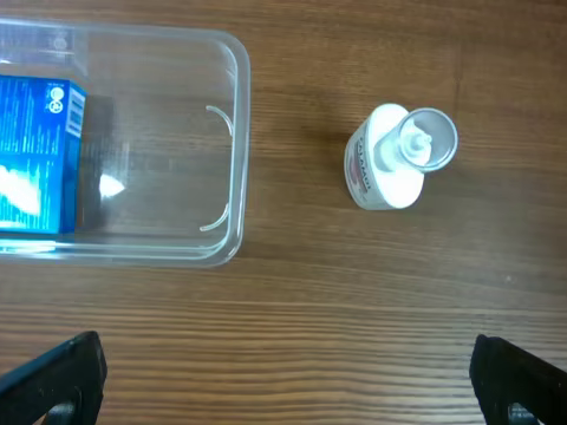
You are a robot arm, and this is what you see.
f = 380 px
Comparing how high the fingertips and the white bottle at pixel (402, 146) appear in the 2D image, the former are lower.
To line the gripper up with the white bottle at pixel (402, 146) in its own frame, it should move 5.0cm to the right and 2.3cm up.
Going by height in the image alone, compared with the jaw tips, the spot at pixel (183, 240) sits higher.
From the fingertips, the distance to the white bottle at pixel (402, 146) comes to 12.2cm.
